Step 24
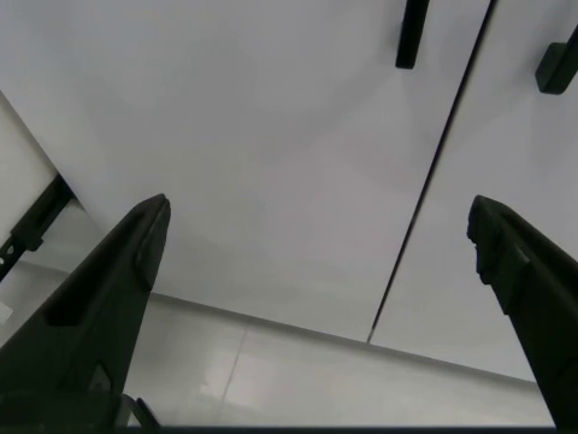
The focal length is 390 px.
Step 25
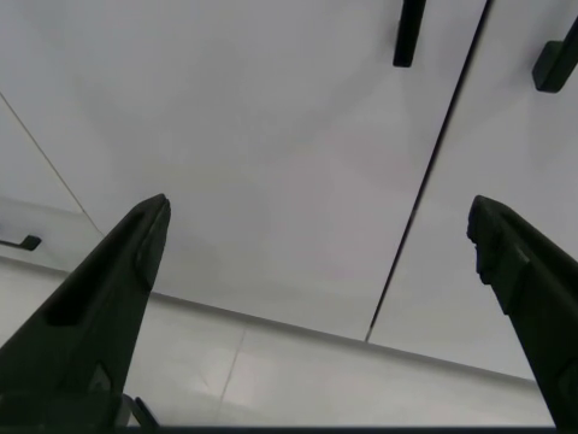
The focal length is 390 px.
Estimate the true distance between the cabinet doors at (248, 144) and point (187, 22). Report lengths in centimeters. 10.3 cm
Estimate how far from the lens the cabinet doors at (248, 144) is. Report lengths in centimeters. 32.9 cm
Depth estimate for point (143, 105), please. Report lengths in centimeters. 33.1 cm
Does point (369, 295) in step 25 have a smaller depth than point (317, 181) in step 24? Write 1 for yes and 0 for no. 0
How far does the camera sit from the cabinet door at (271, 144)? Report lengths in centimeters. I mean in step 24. 32.0 cm
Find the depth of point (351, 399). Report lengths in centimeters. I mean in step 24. 60.9 cm
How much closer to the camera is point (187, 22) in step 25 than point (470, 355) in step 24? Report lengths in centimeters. 25.5 cm
